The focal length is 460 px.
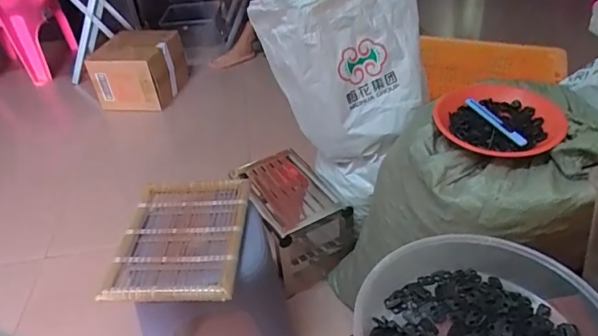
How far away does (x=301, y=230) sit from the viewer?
3.575 ft

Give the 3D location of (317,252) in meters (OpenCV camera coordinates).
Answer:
(0.047, 0.211, 1.151)

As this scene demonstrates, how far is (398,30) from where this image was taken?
38.79 inches

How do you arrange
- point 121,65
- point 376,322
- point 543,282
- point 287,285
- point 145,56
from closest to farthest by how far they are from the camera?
1. point 376,322
2. point 543,282
3. point 287,285
4. point 121,65
5. point 145,56

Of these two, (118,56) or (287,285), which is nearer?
(287,285)

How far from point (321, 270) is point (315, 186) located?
222mm

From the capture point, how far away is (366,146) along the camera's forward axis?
1.041 metres

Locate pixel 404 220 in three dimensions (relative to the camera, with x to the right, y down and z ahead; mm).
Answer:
(174, 87, 761)

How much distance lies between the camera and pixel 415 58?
1.018m

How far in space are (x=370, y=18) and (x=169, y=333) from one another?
0.753 m

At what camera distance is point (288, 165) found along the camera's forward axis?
1.251 meters

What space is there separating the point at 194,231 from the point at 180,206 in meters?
0.094

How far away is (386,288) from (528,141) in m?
0.390

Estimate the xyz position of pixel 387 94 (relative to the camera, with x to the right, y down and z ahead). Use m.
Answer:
(0.196, -0.164, 1.029)

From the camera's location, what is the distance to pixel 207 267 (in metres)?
0.833

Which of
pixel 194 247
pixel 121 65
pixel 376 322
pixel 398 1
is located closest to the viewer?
pixel 376 322

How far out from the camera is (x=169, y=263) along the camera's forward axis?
0.837 meters

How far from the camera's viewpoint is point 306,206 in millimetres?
1243

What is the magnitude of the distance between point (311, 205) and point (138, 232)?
0.493 metres

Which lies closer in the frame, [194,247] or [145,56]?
[194,247]

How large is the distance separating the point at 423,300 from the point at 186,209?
617 mm

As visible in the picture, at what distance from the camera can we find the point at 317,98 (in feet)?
3.492

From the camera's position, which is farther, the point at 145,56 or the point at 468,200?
the point at 145,56
